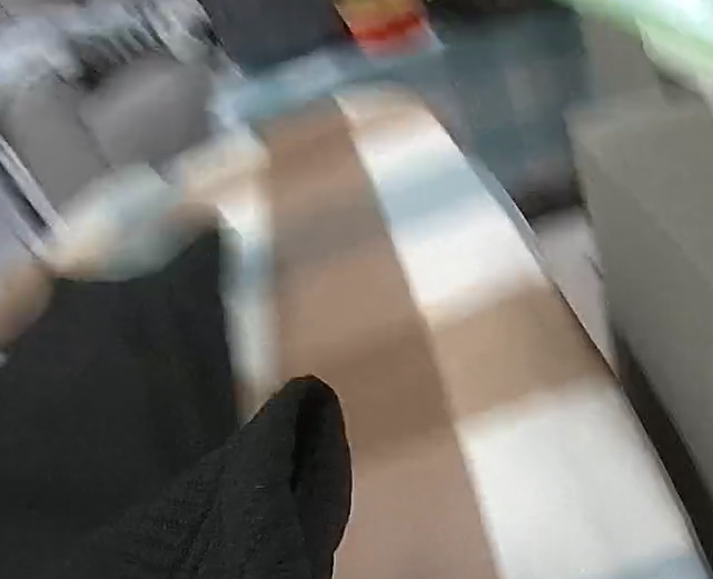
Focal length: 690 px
- Okay, the point at (364, 419) versus the point at (655, 501): which one's closer to the camera?
- The point at (655, 501).
- the point at (472, 109) further than 38 centimetres from cam
- Yes.
- how far between the point at (27, 360) and the point at (324, 305)
(Unit: cm)
- Approximately 16.2 centimetres.
- Tell me by how much the point at (324, 305) is farther from the camera than the point at (603, 472). (Unit: cm)
- Approximately 11.4 centimetres.
- Which is the more faraway one, the point at (27, 360) or the point at (445, 75)?
- The point at (445, 75).
- Please compute the straight-line distance between the point at (445, 75) and the point at (655, 501). (Unit: cm)
- Approximately 83.0 centimetres.
